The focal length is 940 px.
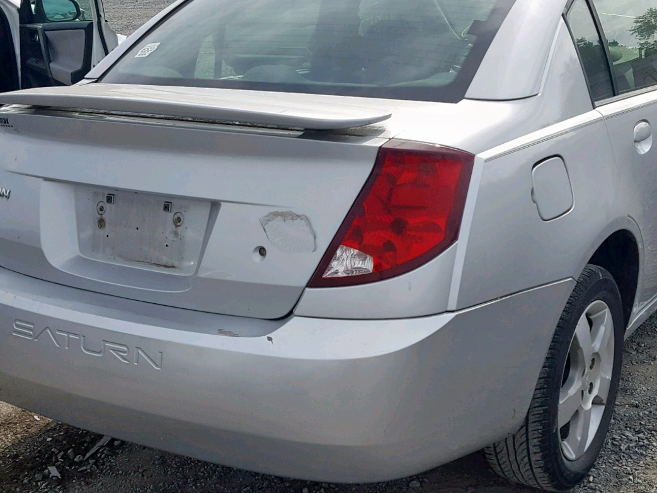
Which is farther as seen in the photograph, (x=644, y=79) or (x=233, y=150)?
(x=644, y=79)

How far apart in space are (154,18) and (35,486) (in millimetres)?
1673

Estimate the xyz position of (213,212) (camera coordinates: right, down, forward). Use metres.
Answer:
(-0.27, -0.08, 2.24)

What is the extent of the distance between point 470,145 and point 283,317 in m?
0.60

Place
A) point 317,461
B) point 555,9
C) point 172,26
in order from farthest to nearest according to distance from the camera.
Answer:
point 172,26
point 555,9
point 317,461

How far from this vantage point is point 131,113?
238 cm

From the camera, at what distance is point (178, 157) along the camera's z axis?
2.29 m

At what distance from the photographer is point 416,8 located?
2.85m

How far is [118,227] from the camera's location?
2.39 metres

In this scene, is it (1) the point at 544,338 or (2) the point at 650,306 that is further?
(2) the point at 650,306

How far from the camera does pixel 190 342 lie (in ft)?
7.19

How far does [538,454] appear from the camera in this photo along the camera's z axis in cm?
257

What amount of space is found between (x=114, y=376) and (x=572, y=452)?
135cm

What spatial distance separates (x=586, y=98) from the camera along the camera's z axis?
2.69 metres

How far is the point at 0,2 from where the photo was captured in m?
6.61

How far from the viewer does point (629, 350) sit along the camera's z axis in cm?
375

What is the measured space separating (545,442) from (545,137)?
0.83 m

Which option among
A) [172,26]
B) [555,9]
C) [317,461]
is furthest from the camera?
[172,26]

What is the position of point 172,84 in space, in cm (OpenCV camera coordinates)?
(-48, -50, 290)

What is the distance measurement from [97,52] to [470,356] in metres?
4.56

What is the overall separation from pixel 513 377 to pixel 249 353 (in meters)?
0.67

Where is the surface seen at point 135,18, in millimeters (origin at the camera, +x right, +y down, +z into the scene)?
(-3685, -4358, 18029)

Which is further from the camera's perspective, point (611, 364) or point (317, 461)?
point (611, 364)
